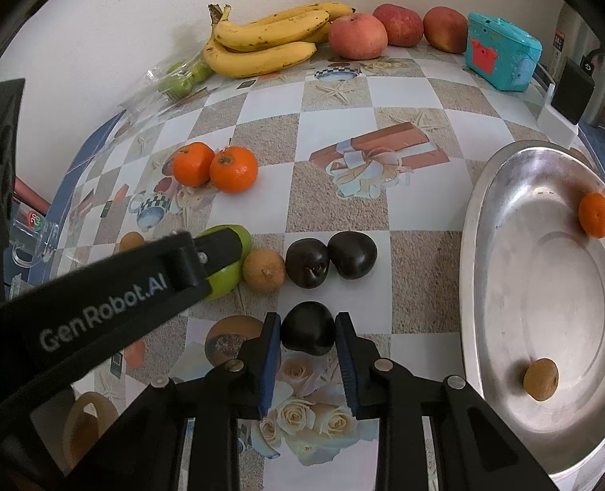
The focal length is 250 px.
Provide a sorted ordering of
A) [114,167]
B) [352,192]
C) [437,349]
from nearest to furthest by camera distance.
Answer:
[437,349] < [352,192] < [114,167]

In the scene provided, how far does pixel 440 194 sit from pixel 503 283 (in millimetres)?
72

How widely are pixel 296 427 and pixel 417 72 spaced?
33.9cm

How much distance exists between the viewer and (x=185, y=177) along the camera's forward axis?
182 millimetres

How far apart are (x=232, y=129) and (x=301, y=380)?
0.229 meters

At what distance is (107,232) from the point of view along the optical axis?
0.225m

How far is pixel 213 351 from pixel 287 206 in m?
0.110

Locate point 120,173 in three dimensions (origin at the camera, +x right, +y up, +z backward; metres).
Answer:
(-0.257, 0.105, -0.265)

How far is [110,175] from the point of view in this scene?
0.274 metres

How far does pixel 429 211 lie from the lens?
141mm

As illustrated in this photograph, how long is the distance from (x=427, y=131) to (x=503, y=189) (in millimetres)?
80

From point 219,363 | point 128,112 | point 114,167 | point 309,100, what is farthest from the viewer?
point 128,112

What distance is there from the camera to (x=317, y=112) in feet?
0.654

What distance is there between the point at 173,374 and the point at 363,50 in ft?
1.193

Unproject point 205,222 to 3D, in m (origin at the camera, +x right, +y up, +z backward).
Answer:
(-0.077, 0.019, -0.183)

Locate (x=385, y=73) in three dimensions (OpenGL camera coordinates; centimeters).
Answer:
(9.0, 18.9, -20.7)

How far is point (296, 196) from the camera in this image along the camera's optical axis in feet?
0.556

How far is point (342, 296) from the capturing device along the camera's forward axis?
0.135 meters

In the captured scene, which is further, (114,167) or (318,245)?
(114,167)

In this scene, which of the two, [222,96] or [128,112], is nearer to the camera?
[222,96]

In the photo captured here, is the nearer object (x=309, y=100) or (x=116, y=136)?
(x=309, y=100)

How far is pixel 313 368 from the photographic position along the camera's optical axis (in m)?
0.123

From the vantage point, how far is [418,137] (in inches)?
6.44
